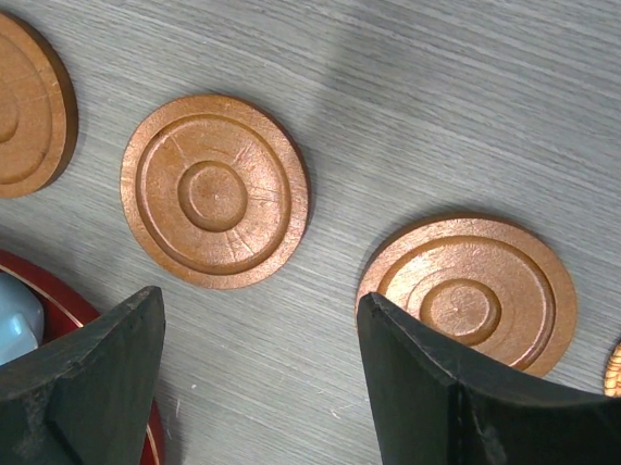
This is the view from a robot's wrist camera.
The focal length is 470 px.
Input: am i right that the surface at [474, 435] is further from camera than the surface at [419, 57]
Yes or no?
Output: no
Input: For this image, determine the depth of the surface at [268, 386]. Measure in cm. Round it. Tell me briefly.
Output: It's roughly 30 centimetres from the lens.
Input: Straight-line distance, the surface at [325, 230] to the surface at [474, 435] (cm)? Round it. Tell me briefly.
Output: It comes to 20 centimetres.
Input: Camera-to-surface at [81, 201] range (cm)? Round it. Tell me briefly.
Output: Around 28 centimetres.
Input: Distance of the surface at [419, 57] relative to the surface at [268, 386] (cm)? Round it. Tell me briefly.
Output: 21 centimetres or so.
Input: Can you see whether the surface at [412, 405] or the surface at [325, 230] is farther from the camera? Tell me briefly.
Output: That's the surface at [325, 230].
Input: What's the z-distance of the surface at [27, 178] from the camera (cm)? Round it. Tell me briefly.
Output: Around 27 centimetres.
